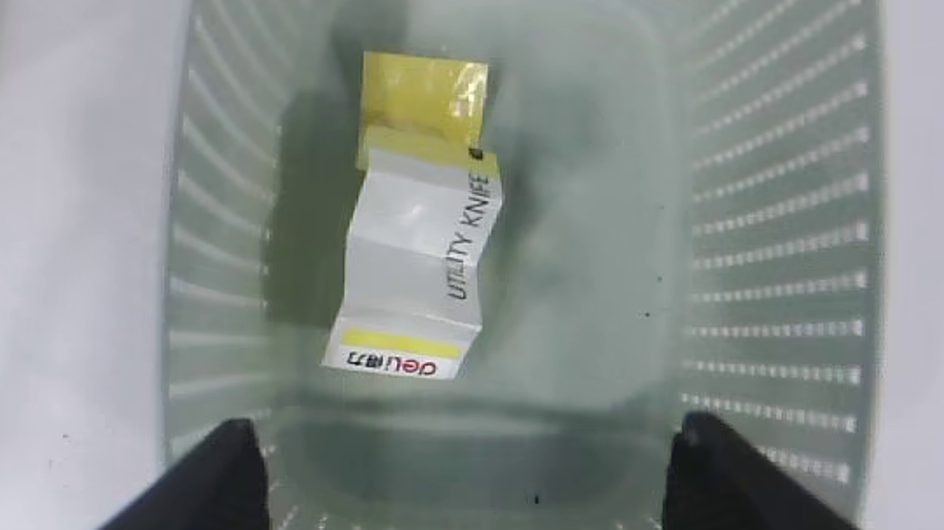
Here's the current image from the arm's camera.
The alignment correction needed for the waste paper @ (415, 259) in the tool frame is 1.1 centimeters to the left and 2.1 centimeters down.
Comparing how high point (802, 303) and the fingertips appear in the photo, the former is higher.
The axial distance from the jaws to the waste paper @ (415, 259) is 10.9 centimeters.
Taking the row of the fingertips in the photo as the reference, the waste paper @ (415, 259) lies above it.
